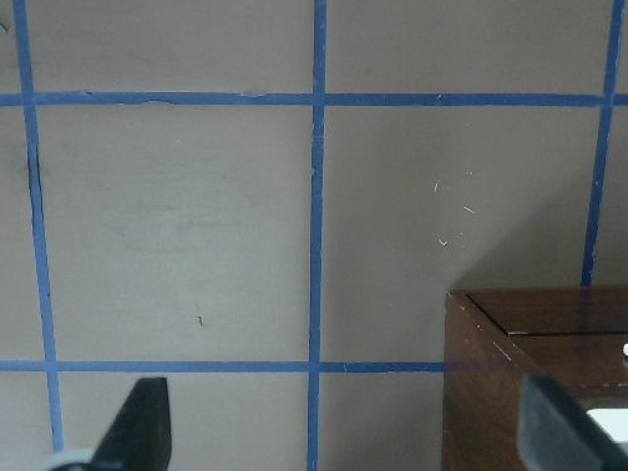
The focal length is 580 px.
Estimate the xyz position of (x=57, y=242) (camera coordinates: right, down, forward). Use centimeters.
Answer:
(-21.8, 0.6, 49.2)

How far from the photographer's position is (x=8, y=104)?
46.8 cm

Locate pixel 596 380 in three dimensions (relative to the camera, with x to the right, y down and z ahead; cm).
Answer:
(15.7, 8.1, 32.6)

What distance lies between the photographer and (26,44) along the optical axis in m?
0.460

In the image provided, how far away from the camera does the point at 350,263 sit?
0.502 m

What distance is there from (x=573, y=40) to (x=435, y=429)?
353 millimetres

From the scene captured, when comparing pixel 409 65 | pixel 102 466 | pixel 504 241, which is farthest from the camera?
pixel 504 241

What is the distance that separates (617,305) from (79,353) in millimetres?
449

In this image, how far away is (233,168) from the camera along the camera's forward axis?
1.588 ft

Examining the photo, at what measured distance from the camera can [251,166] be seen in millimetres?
484

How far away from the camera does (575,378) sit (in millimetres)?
331

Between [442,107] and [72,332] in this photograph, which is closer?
[442,107]

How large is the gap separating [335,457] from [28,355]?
29.3cm

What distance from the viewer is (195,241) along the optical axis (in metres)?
0.495

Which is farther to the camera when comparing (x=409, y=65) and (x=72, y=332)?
(x=72, y=332)

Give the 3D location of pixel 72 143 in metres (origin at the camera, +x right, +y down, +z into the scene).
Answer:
(-0.198, -0.075, 0.476)

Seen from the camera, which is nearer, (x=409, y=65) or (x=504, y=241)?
(x=409, y=65)

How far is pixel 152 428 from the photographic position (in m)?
0.127

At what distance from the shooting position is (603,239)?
1.653 ft

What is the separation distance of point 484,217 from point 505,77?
115 millimetres

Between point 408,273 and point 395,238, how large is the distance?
0.108 feet

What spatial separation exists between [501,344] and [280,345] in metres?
0.205

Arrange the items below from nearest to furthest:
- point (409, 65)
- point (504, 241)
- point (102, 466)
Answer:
point (102, 466), point (409, 65), point (504, 241)
